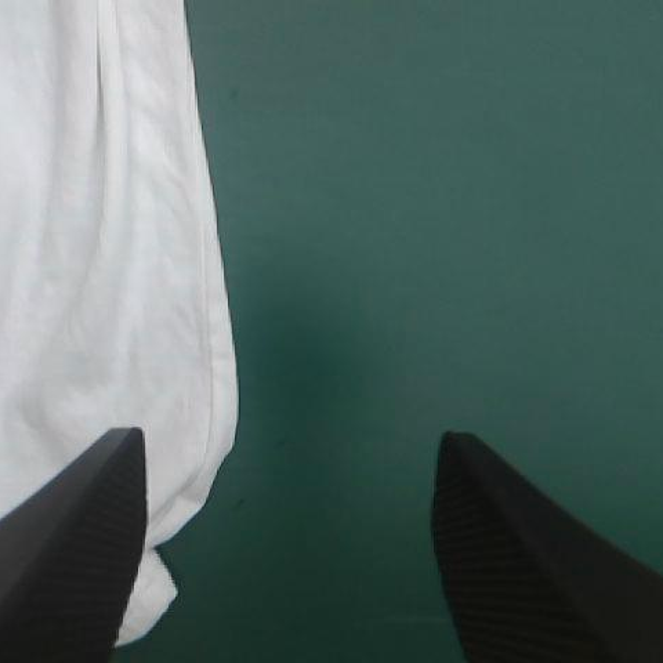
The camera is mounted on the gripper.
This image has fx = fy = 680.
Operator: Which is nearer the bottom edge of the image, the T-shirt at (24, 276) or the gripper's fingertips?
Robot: the gripper's fingertips
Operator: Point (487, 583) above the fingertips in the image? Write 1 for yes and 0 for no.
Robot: 0
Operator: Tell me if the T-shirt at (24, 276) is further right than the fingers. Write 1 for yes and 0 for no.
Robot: 0
